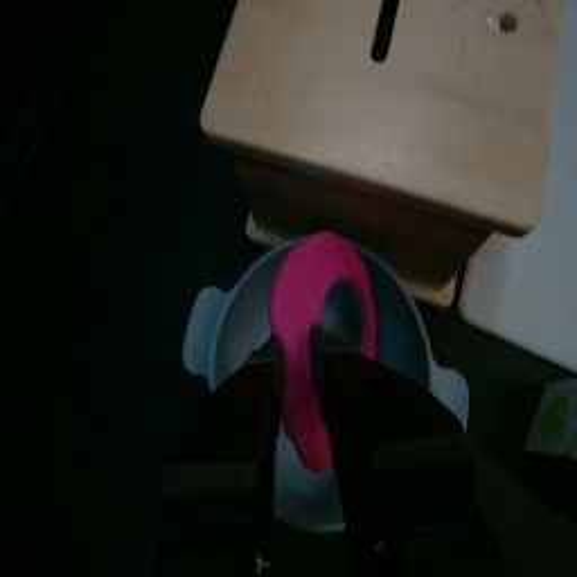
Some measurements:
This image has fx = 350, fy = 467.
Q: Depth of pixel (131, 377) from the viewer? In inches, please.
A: about 11.8 inches
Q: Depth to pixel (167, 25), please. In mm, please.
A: about 363 millimetres
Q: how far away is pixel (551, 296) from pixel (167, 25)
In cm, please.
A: about 39.4 centimetres
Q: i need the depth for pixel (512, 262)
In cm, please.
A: about 25.7 centimetres
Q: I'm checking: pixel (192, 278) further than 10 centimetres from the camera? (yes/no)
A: yes
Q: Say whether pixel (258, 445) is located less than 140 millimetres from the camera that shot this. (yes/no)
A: yes
